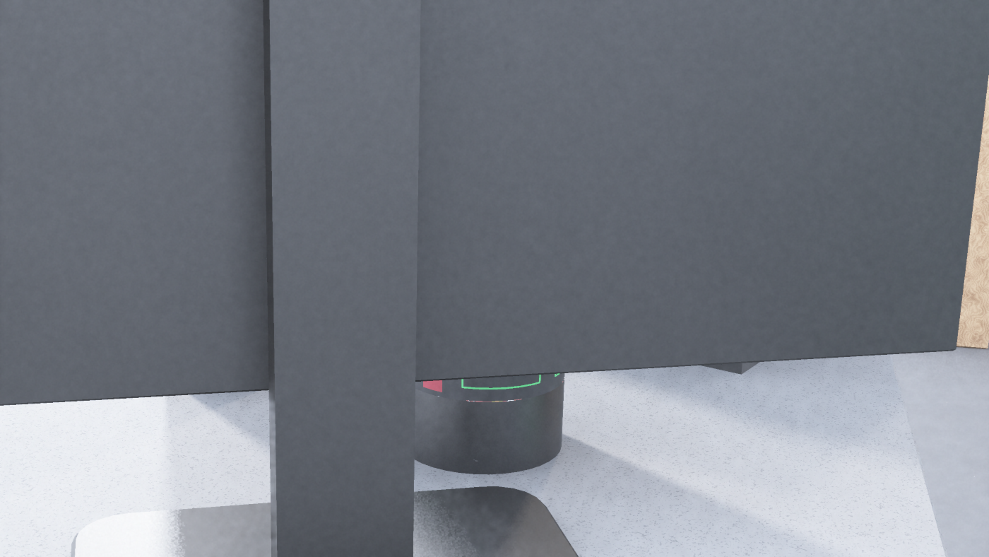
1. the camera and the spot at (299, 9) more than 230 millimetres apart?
yes
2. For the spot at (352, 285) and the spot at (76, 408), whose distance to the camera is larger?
spot at (76, 408)
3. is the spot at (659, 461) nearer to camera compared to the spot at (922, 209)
no
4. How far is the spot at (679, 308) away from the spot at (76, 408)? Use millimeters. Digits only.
383
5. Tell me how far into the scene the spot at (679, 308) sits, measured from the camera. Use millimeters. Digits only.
638
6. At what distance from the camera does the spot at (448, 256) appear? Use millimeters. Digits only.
606
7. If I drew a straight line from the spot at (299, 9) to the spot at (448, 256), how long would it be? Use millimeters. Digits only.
122
